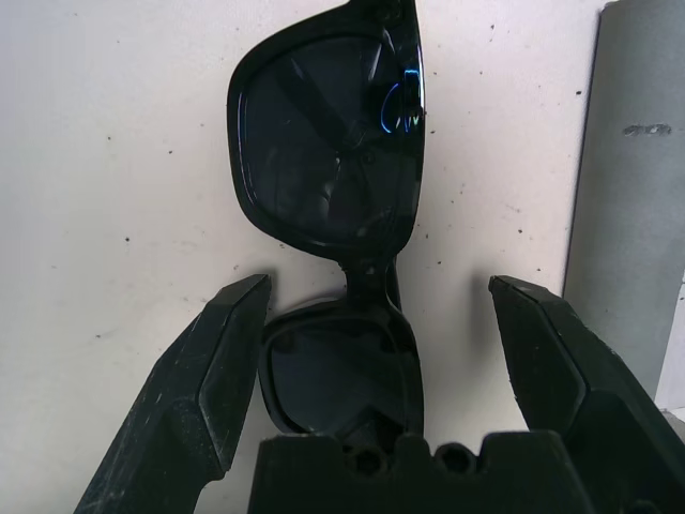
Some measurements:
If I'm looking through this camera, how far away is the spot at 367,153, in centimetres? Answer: Depth: 11.4 cm.
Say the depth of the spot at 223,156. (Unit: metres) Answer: 0.118 m, roughly.
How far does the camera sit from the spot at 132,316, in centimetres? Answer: It's 12.8 cm away.
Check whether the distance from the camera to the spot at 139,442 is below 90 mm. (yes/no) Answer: Yes.
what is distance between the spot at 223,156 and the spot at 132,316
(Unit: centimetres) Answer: Estimated: 5.7 cm.
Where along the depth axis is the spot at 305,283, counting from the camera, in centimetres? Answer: Its depth is about 13.3 cm.
